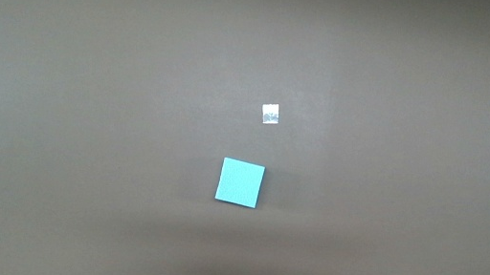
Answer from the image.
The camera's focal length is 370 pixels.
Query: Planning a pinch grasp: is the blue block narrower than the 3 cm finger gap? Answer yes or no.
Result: No
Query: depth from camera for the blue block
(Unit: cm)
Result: 53.0 cm
